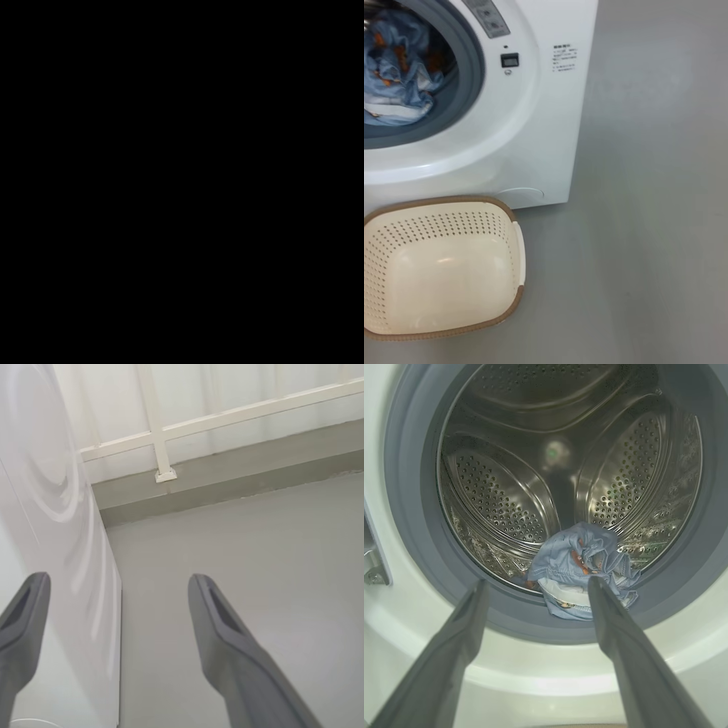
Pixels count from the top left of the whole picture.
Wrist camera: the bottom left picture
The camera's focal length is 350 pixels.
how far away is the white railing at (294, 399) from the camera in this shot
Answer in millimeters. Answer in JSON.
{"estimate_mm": 1260}

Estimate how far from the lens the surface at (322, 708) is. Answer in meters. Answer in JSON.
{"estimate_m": 0.576}

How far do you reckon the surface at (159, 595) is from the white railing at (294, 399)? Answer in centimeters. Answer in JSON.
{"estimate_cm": 83.8}

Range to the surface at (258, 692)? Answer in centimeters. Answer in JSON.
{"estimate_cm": 7.5}

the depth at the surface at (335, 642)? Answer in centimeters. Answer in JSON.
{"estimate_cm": 68.3}

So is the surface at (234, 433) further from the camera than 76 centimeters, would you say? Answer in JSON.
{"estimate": true}

